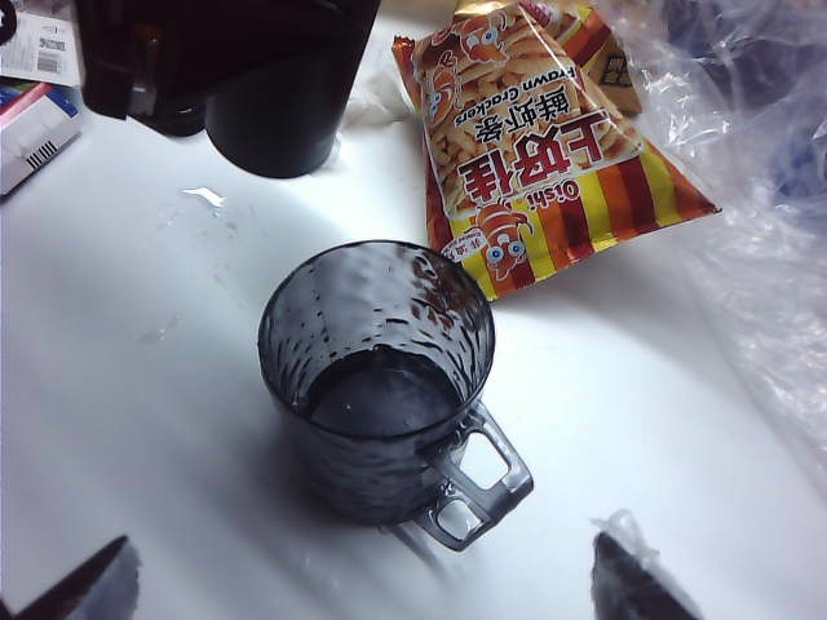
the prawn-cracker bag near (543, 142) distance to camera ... 11.8in
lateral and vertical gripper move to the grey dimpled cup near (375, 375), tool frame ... 0.6in left / 3.5in down
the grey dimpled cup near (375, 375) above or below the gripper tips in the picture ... above
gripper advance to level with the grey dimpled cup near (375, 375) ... 6.2in
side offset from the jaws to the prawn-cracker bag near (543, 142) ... 2.6in right
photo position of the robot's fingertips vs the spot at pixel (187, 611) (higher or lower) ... higher
